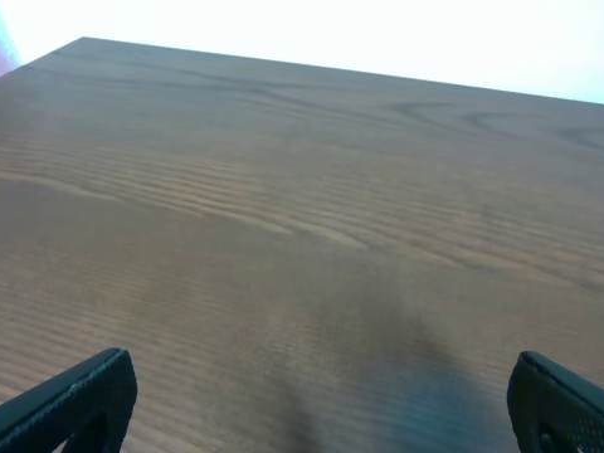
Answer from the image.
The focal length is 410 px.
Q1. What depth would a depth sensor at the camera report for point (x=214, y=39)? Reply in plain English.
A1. The depth is 0.641 meters.

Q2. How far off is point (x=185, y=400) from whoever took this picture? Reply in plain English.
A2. 0.235 meters from the camera.

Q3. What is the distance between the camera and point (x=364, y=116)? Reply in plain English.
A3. The camera is 0.488 meters from point (x=364, y=116).

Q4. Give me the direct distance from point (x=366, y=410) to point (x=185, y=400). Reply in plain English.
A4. Looks like 0.104 meters.

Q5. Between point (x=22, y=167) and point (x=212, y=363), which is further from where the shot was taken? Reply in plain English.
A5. Farther: point (x=22, y=167)

